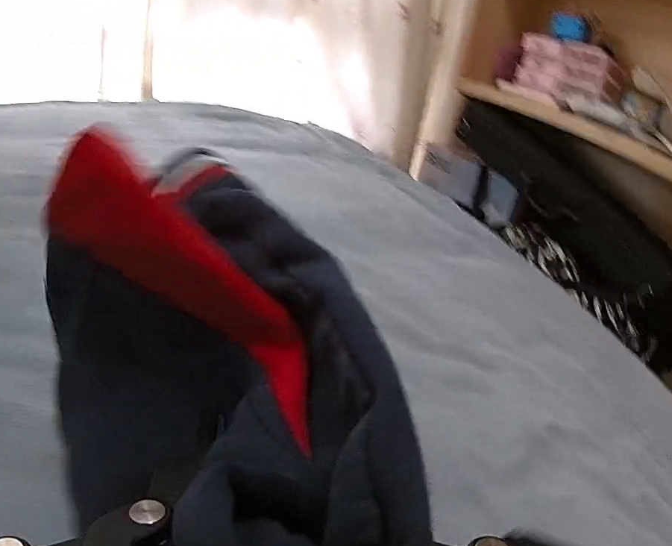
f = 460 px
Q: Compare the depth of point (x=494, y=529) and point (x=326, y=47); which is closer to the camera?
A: point (x=494, y=529)
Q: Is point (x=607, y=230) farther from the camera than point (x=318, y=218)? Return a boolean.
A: true
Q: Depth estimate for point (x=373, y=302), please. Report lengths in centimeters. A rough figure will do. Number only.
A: 45
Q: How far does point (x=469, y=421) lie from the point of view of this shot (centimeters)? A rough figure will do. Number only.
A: 33
